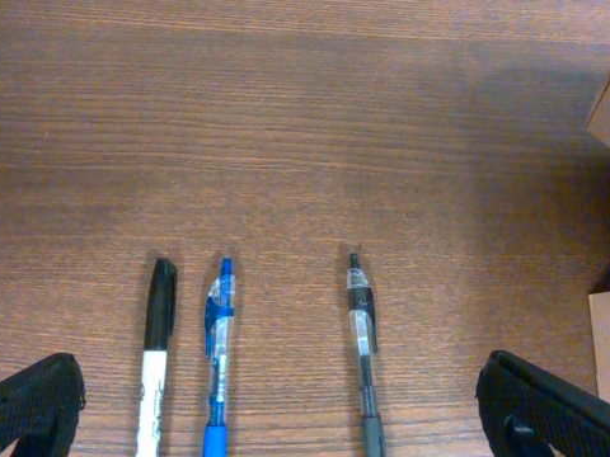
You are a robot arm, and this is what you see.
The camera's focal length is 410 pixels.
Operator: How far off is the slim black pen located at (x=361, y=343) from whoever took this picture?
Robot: I'd estimate 22.9 cm.
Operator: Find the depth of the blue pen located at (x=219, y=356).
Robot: I'd estimate 22.0 cm.
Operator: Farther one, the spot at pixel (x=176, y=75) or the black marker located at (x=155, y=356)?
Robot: Farther: the spot at pixel (x=176, y=75)
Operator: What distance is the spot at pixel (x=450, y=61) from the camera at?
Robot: It's about 29.3 cm away.
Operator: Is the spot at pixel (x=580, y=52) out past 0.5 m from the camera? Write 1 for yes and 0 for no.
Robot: 0
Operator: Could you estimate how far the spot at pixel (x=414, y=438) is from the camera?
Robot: 22.4 cm.
